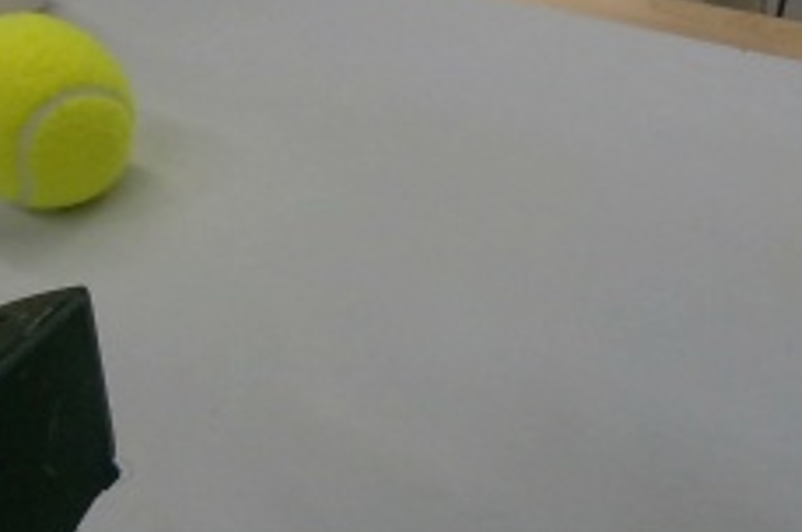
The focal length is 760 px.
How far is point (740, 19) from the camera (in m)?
0.454
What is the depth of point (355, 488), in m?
0.197
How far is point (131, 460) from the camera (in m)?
0.205
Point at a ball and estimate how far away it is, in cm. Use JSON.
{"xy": [33, 106], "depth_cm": 24.4}
